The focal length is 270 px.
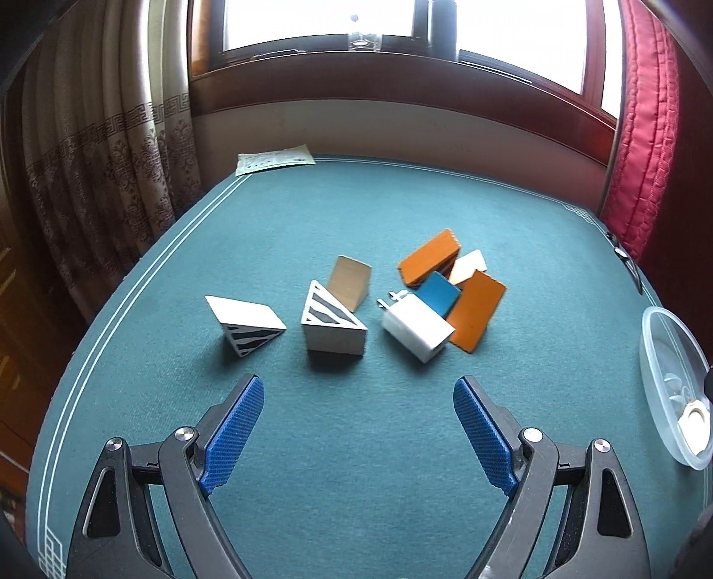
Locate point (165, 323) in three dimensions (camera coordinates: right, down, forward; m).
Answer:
(-0.165, 0.019, 0.195)

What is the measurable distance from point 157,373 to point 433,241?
25.6cm

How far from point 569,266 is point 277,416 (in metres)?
0.375

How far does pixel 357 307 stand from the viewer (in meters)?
0.218

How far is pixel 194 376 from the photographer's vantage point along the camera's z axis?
166 millimetres

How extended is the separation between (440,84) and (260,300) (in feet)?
1.758

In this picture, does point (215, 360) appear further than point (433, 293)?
No

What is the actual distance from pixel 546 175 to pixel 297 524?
2.383ft

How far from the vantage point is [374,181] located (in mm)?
403

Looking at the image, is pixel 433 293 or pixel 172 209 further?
pixel 172 209

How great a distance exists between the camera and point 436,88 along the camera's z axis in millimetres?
413

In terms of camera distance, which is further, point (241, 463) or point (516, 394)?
point (516, 394)

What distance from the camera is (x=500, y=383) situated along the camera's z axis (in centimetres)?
17.3

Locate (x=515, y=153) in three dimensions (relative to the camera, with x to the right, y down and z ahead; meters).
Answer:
(0.349, -0.326, 0.465)

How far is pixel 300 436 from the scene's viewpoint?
0.480 ft

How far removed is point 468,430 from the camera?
3.69 inches

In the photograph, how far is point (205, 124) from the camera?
1.635 ft
